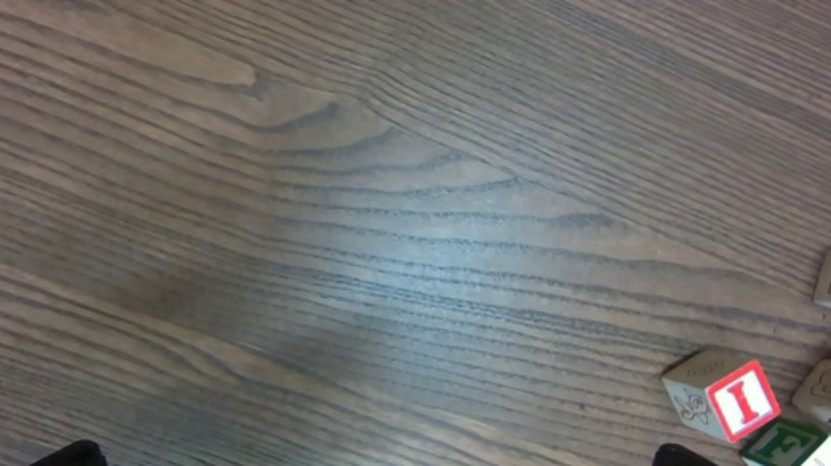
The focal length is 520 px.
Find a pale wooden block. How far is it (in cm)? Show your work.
Pixel: (716, 383)
Edge pixels: (701, 353), (743, 436)
Size in the image = sqrt((743 - 701)^2 + (436 - 353)^2) = 93 px
Physical size ≈ 4.2 cm
Depth = focal length * physical size / size in the image = 520 * 4.2 / 93 = 23.5 cm
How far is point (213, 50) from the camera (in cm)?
23.4
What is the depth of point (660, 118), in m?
0.26
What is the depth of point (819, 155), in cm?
27.3
